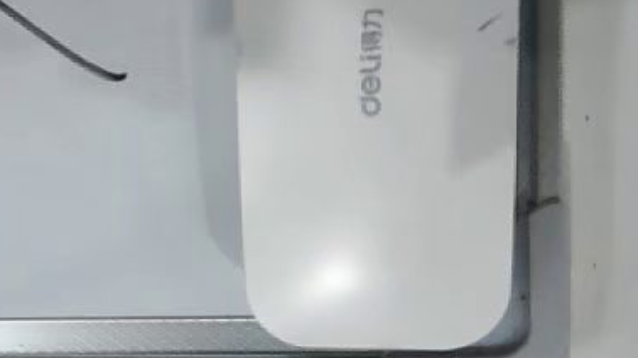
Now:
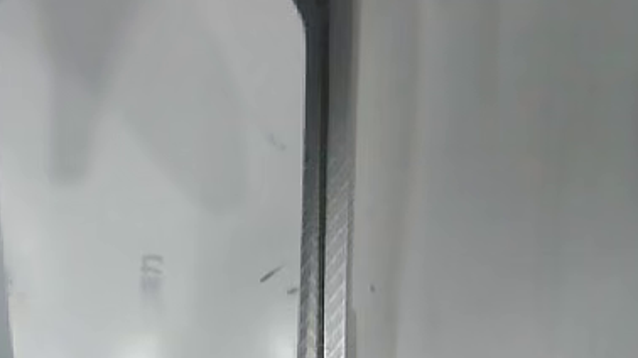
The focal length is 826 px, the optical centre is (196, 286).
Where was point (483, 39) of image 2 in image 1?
out of view
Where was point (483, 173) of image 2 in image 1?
out of view
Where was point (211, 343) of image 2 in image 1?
[428, 104]
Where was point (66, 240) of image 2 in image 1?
[293, 6]
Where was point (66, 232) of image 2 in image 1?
out of view
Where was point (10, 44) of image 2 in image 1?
out of view
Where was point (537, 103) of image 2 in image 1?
out of view
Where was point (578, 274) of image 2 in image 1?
out of view
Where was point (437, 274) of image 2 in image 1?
out of view
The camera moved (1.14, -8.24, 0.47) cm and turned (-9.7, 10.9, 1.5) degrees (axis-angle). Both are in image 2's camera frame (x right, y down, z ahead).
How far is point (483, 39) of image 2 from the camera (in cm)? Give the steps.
In image 1: out of view, so can't triangulate
Estimated depth: about 18.8 cm
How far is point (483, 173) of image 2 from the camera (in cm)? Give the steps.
In image 1: out of view, so can't triangulate
Estimated depth: about 20.0 cm
